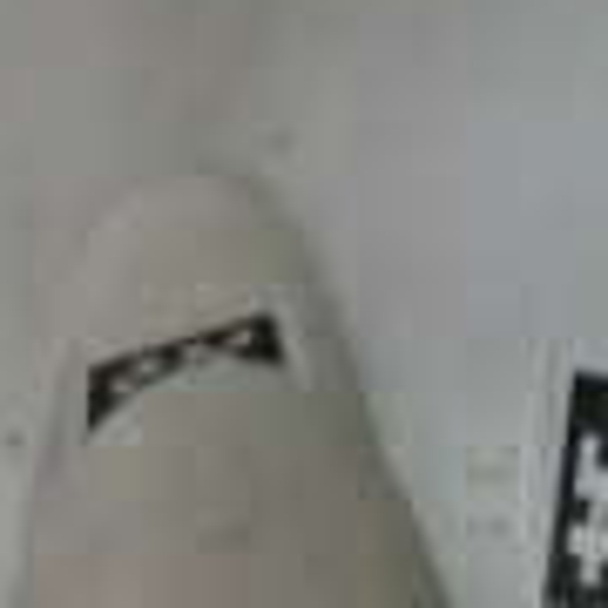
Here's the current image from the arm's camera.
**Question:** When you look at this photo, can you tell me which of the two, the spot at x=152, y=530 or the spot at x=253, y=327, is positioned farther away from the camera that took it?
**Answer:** The spot at x=253, y=327

